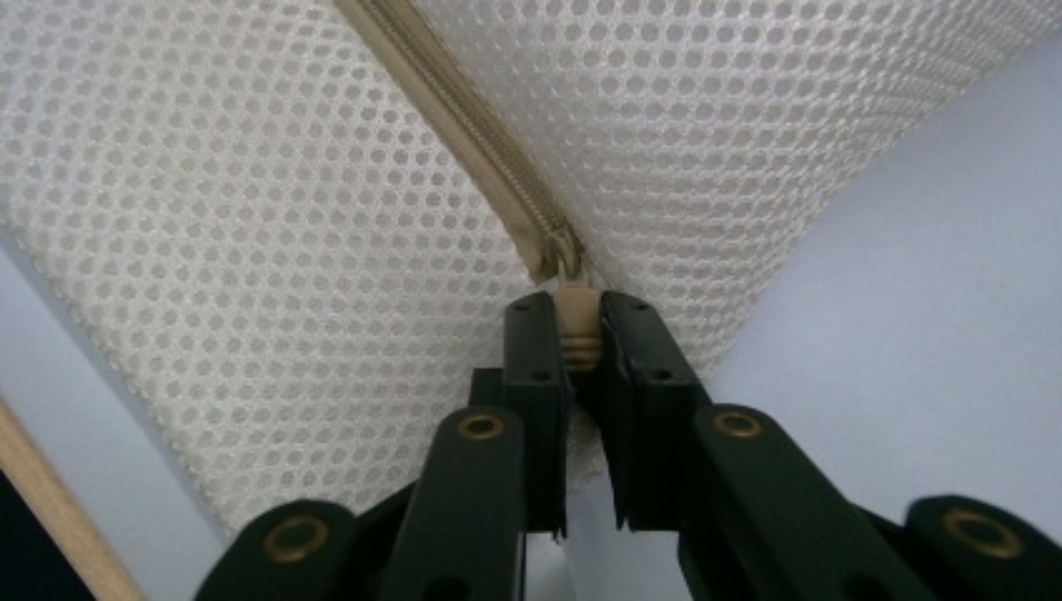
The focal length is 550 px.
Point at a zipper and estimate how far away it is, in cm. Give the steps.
Position in the image: (457, 118)
Opposite edges: (449, 146), (492, 115)
Apparent size = sqrt((492 - 449)**2 + (146 - 115)**2) = 53 px
Actual size ~ 1.1 cm
Distance = focal length * actual size / apparent size = 550 * 1.1 / 53 = 11.4 cm
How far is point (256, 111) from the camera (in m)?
0.115
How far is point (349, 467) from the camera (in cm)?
12.5
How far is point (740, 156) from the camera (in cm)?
11.4
